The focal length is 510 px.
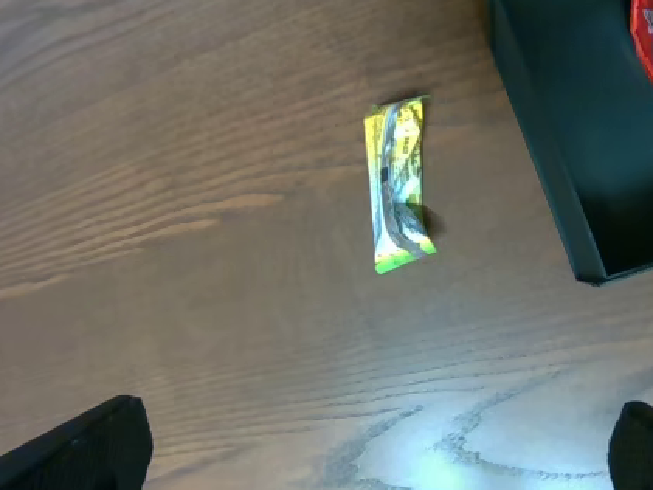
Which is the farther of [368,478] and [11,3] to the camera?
[11,3]

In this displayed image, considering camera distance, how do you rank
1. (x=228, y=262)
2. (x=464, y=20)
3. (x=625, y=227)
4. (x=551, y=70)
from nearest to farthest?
1. (x=625, y=227)
2. (x=551, y=70)
3. (x=464, y=20)
4. (x=228, y=262)

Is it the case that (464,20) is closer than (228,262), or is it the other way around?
(464,20)

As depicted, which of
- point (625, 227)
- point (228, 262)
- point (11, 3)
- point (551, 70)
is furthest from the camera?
point (11, 3)

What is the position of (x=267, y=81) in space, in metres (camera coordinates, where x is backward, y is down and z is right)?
(-0.416, -0.133, -0.047)

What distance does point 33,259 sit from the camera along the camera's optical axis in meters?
0.490

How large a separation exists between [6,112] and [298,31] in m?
0.301

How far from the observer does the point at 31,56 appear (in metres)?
0.501

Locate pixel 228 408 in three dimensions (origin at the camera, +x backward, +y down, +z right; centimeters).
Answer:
(-41.6, 13.2, -7.8)

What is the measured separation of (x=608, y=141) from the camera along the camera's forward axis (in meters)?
0.324

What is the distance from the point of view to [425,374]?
363 millimetres

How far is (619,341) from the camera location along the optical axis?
32.0 cm

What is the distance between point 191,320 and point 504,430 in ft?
0.856

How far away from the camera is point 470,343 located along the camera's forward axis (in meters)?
0.353

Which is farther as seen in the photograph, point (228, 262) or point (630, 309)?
point (228, 262)

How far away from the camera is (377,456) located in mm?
373

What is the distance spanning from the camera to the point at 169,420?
43.4 centimetres

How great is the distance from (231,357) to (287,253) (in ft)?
0.317

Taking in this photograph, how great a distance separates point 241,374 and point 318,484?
0.104 meters

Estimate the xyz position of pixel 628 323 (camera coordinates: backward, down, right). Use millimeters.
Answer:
(-318, 53, 203)

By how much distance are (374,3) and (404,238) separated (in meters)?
0.189

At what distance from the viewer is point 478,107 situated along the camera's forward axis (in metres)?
0.358

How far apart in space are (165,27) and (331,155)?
196 millimetres
